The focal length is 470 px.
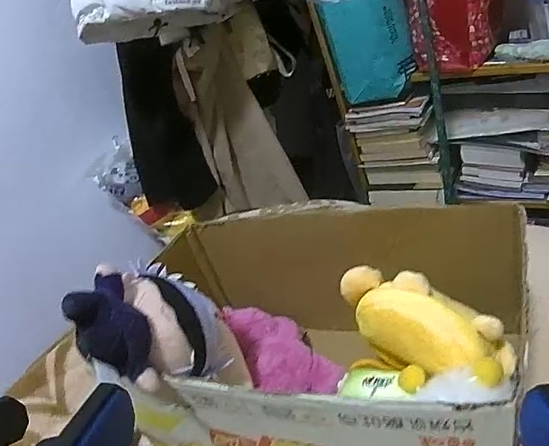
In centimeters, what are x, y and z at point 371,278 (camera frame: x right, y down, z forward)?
(5.9, 3.4, 28.1)

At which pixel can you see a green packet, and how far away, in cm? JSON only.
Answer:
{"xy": [374, 382], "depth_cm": 27.1}

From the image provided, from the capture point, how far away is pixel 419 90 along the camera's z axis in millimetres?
1005

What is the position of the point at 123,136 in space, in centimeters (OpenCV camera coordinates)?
(-43.7, -25.2, 130.1)

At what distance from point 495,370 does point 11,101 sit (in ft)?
4.07

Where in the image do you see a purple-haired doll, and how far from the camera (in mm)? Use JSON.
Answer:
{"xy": [146, 332], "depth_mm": 221}

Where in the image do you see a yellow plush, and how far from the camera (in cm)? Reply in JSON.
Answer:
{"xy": [426, 332], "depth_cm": 24.3}

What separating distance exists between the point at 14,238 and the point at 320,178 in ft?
2.75

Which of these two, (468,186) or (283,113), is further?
(283,113)

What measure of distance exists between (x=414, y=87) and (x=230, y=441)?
3.083 ft

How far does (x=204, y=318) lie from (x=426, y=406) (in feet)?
0.41

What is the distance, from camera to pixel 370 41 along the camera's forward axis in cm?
93.8

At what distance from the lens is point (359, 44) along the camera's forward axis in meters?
0.95

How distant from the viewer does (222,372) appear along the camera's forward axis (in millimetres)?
249

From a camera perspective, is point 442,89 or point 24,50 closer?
point 442,89

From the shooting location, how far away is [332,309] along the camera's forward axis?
35.5cm

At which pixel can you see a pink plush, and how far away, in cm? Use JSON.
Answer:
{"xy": [280, 355], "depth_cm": 31.1}

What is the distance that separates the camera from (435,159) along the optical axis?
104.7cm

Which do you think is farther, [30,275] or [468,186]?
[30,275]

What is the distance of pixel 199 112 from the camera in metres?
1.13

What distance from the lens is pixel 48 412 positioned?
0.43 metres
